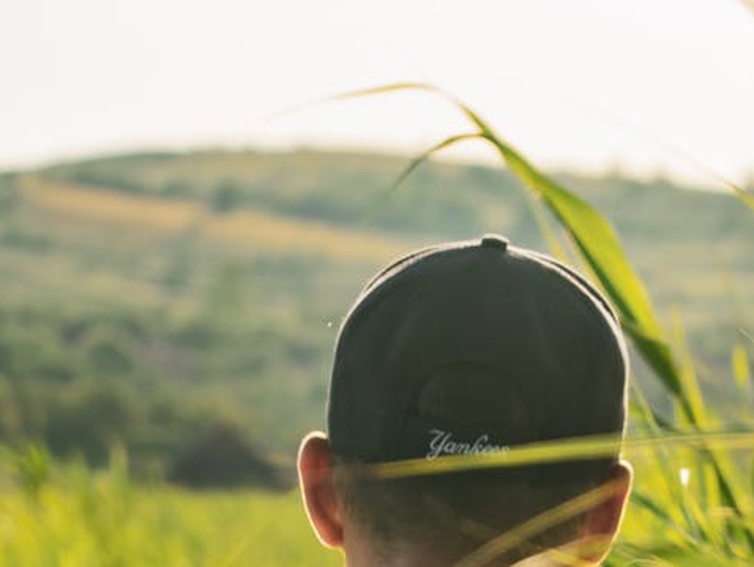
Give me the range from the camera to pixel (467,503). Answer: It's about 1.62 m away.
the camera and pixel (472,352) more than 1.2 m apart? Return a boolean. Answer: true
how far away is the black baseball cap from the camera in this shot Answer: Its depth is about 1.66 m.
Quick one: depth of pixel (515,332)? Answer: Somewhere near 1.66 m.
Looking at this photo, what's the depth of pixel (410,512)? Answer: It's roughly 1.63 m from the lens.
